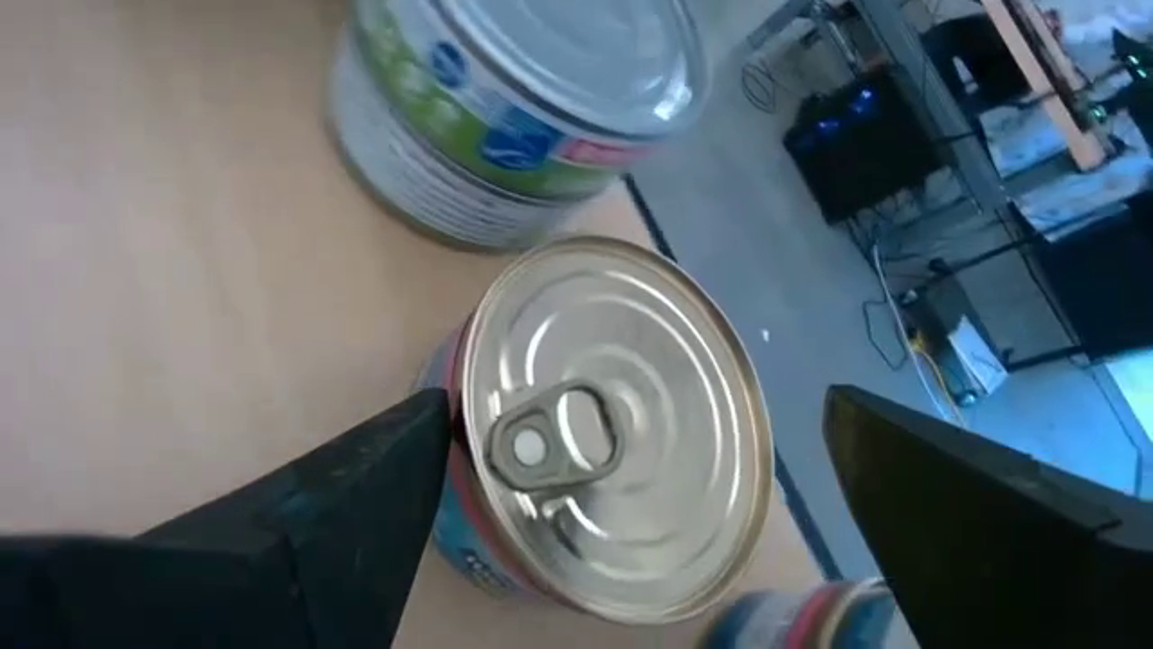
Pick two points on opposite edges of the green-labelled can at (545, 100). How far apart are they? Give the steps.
Actual size: about 7.7 cm
Edge pixels: (390, 100), (701, 100)
Size in the image = 701 - 390 = 311 px
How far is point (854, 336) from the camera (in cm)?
224.4
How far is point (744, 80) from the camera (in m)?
2.499
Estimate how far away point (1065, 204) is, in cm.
226.5
